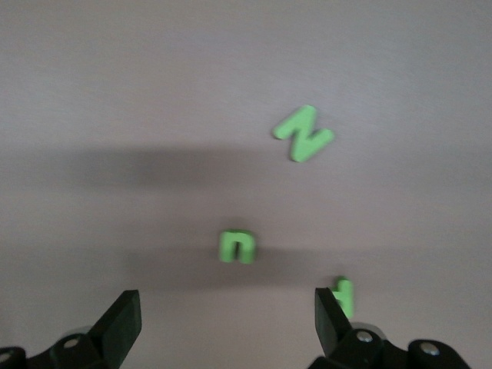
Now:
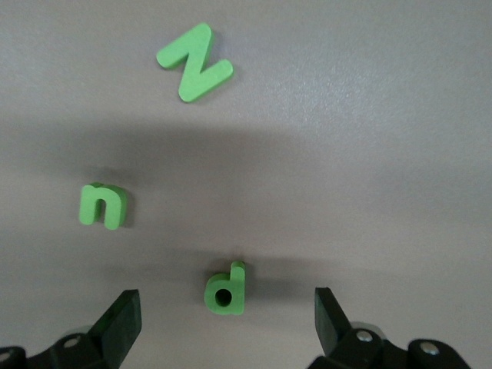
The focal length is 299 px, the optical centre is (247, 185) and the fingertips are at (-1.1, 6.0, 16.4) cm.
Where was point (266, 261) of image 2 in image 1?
[364, 274]
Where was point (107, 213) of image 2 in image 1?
[242, 251]
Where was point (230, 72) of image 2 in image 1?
[332, 138]
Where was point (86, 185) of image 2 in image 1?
[224, 232]
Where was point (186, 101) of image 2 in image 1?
[297, 161]
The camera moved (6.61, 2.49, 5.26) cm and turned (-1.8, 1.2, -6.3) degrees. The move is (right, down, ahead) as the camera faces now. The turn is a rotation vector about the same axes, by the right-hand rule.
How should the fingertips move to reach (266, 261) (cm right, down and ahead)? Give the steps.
Same point in image 1: (364, 274)
Lens distortion: small
Corrected for the turn = (364, 274) rotated by (1.8, -1.2, 6.3) degrees = (346, 275)
Disparity in x = 346 − 266 = 80 px
Pixels from centre = 346 − 247 = 99 px
Depth = (focal length × move right − pixels from centre × move ahead) ÷ disparity = (299 × 6.61 − 99 × 5.26) ÷ 80 = (1976.39 − 520.74) ÷ 80 = 1455.65 ÷ 80 = 18.2 cm
Right of the camera = (x − centre x) × depth ÷ focal length = (266 − 247) × 18.2 ÷ 299 = 1.2 cm
Down from the camera = (y − centre y) × depth ÷ focal length = (261 − 185) × 18.2 ÷ 299 = 4.6 cm
Offset = (right, down, depth) − fingertips = (1.2, 4.6, 18.2) − (-1.1, 6.0, 16.4) = (2.3, -1.4, 1.8) cm
If I closed now, would that point be between the fingertips? no
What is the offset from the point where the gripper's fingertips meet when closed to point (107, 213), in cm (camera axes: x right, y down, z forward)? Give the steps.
Same point in image 1: (242, 251)
Lens distortion: small
Corrected for the turn = (242, 251) rotated by (1.8, -1.2, 6.3) degrees = (229, 240)
Disparity in x = 229 − 107 = 122 px
Pixels from centre = 229 − 247 = -18 px
Depth = (focal length × move right − pixels from centre × move ahead) ÷ disparity = (299 × 6.61 − (-18) × 5.26) ÷ 122 = (1976.39 − (-94.68)) ÷ 122 = 2071.07 ÷ 122 = 17.0 cm
Right of the camera = (x − centre x) × depth ÷ focal length = (107 − 247) × 17.0 ÷ 299 = -8.0 cm
Down from the camera = (y − centre y) × depth ÷ focal length = (213 − 185) × 17.0 ÷ 299 = 1.6 cm
Offset = (right, down, depth) − fingertips = (-8.0, 1.6, 17.0) − (-1.1, 6.0, 16.4) = (-6.9, -4.4, 0.6) cm
If I closed now, would that point be between the fingertips? no
